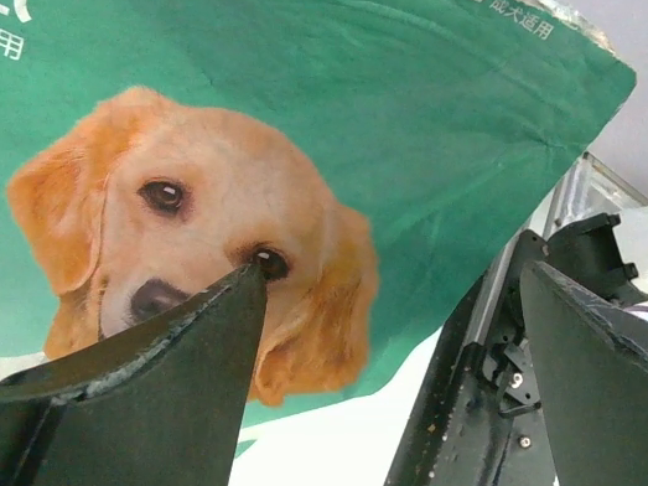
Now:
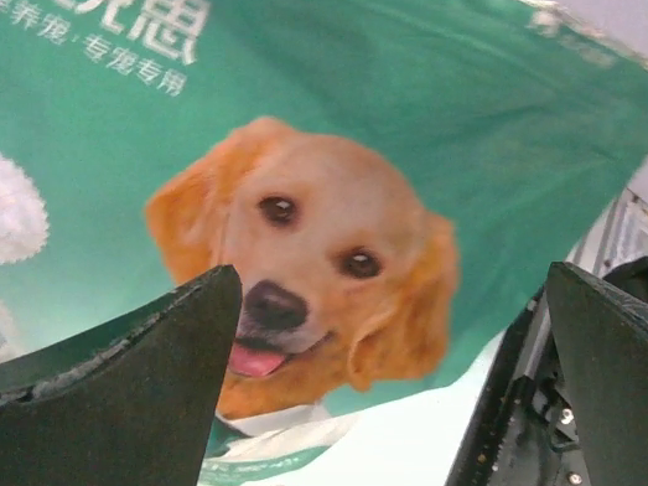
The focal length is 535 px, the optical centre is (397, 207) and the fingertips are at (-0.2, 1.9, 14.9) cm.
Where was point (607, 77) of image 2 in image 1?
[547, 49]
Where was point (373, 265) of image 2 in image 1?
[280, 265]
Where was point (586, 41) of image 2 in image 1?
[523, 6]
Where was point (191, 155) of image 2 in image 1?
[50, 131]
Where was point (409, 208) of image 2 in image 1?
[318, 201]
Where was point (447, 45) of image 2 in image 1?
[351, 8]
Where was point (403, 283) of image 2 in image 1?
[315, 287]
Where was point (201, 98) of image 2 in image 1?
[50, 63]
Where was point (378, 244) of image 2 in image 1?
[285, 240]
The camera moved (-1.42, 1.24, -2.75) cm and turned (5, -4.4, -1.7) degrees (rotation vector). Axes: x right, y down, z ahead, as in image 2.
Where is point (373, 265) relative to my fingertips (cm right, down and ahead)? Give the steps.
In image 1: (280, 265)
Lens distortion: small
Corrected for the turn = (280, 265) rotated by (-5, 4.4, 1.7) degrees = (319, 309)
Shift in x = 319 - 373 = -54 px
Pixels from centre = 319 - 397 = -78 px
Depth = (focal length * move right - pixels from centre * move ahead) / shift = (535 * (-1.42) - (-78) * (-2.75)) / (-54) = (-759.7 - 214.5) / (-54) = -974.2 / (-54) = 18.0 cm
Right of the camera = (x - centre x) * depth / focal length = (373 - 397) * 18.0 / 535 = -0.8 cm
Down from the camera = (y - centre y) * depth / focal length = (265 - 207) * 18.0 / 535 = 2.0 cm
From the fingertips = (right, down, depth) - fingertips = (-0.8, 2.0, 18.0) - (-0.2, 1.9, 14.9) = (-0.6, 0.1, 3.1) cm
Between the fingers? no
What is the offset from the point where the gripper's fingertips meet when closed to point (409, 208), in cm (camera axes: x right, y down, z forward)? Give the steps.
In image 1: (318, 201)
Lens distortion: small
Corrected for the turn = (318, 201) rotated by (-5, 4.4, 1.7) degrees = (359, 246)
Shift in x = 359 - 409 = -50 px
Pixels from centre = 359 - 397 = -38 px
Depth = (focal length * move right - pixels from centre * move ahead) / shift = (535 * (-1.42) - (-38) * (-2.75)) / (-50) = (-759.7 - 104.5) / (-50) = -864.2 / (-50) = 17.3 cm
Right of the camera = (x - centre x) * depth / focal length = (409 - 397) * 17.3 / 535 = 0.4 cm
Down from the camera = (y - centre y) * depth / focal length = (208 - 207) * 17.3 / 535 = 0.0 cm
From the fingertips = (right, down, depth) - fingertips = (0.4, 0.0, 17.3) - (-0.2, 1.9, 14.9) = (0.6, -1.9, 2.4) cm
Between the fingers? no
